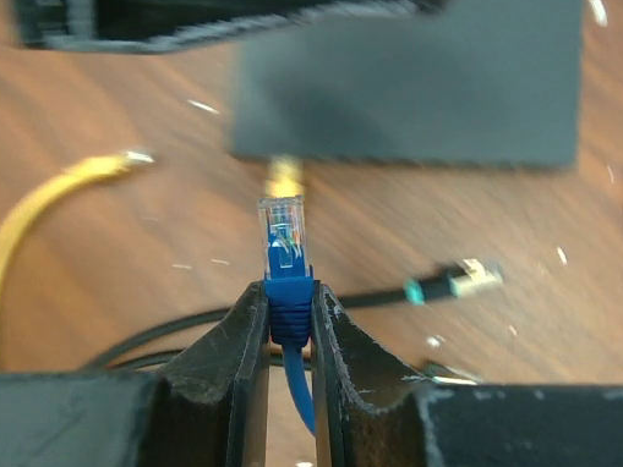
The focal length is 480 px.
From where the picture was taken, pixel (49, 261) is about 274 mm away.
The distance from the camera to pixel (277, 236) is 124 mm.
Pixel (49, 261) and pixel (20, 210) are 35 mm apart.
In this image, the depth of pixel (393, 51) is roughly 224 mm.
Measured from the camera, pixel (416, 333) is 239 mm away.
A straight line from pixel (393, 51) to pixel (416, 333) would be 135 mm long.
